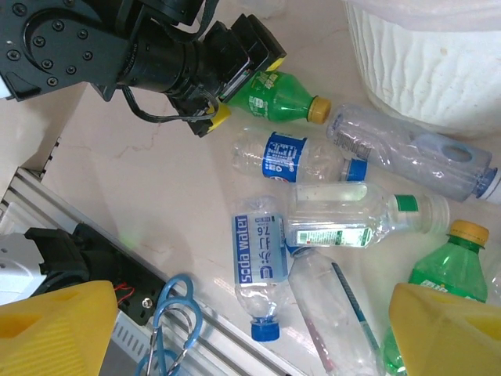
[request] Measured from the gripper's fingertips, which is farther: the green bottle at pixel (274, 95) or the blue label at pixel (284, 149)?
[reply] The green bottle.
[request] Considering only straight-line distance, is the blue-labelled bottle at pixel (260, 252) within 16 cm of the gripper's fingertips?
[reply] No.
